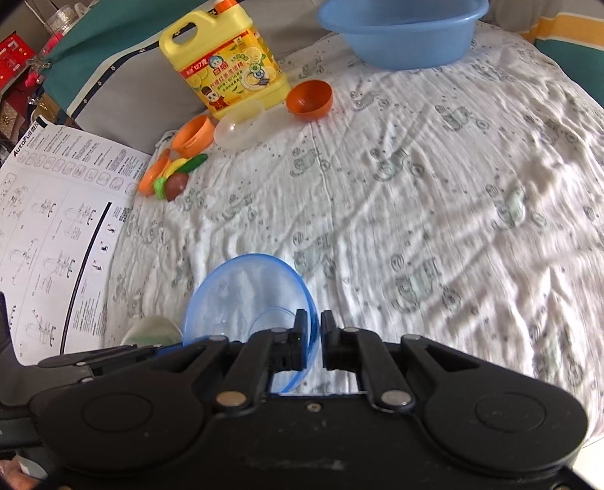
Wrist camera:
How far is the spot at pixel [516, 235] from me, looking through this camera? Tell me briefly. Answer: 0.183 meters, roughly.
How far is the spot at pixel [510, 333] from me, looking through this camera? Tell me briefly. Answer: 0.157 meters, roughly.
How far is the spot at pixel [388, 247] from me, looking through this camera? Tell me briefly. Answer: 0.233 meters, roughly.
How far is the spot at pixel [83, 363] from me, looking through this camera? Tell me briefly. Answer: 0.129 meters, roughly.
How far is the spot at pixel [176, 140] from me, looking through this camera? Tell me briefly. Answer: 0.483 meters, roughly.
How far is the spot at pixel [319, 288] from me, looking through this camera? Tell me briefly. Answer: 0.243 meters, roughly.
